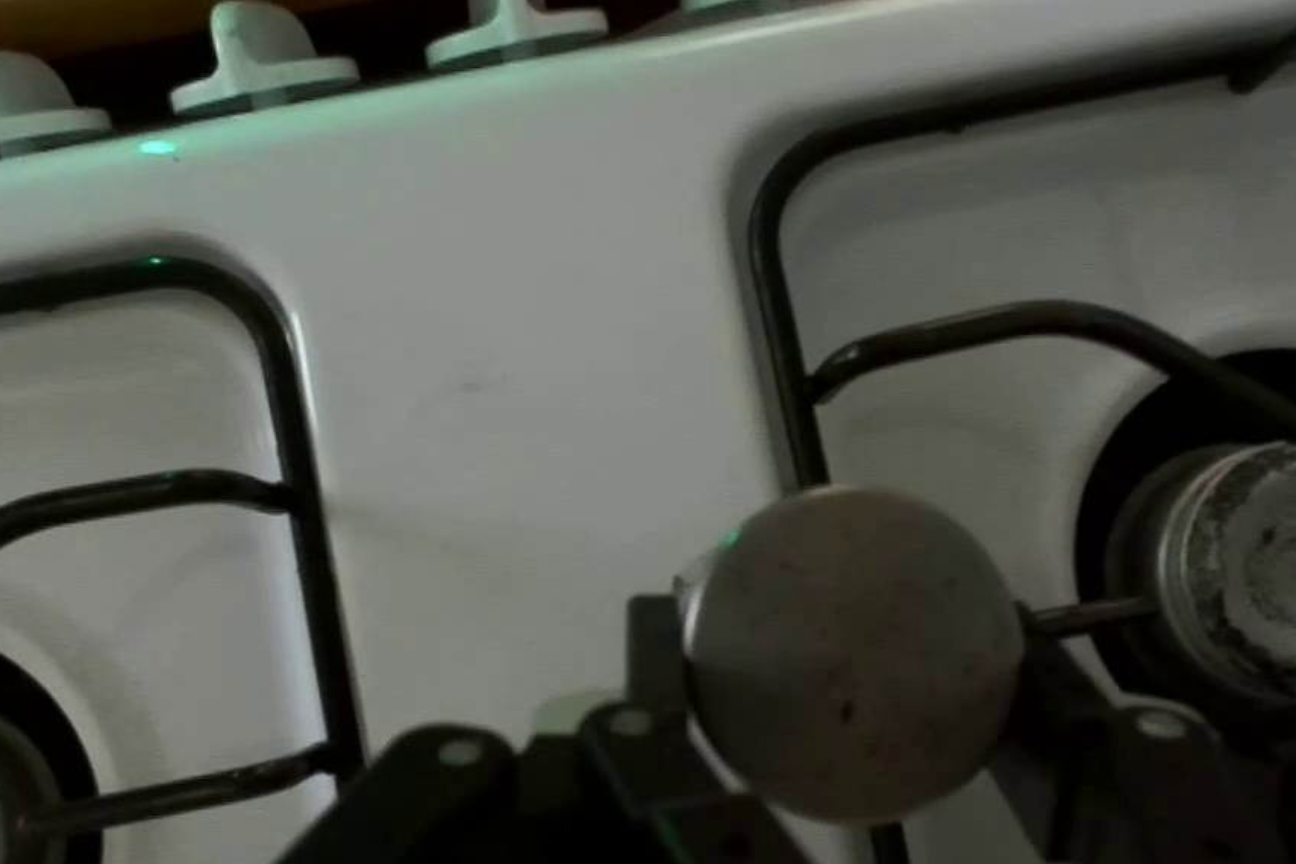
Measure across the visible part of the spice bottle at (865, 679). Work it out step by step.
True size: about 4.3 cm
Edge pixels: (777, 503), (928, 804)
Size in pixels = sqrt((928 - 777)^2 + (804 - 503)^2) = 337 px
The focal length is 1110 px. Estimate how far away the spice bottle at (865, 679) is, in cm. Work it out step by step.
Depth = focal length * true size / size in pixels = 1110 * 4.3 / 337 = 14.2 cm
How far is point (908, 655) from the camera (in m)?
0.140
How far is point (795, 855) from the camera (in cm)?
9.5
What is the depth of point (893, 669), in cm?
14.0
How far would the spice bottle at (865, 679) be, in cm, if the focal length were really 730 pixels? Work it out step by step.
Depth = focal length * true size / size in pixels = 730 * 4.3 / 337 = 9.3 cm
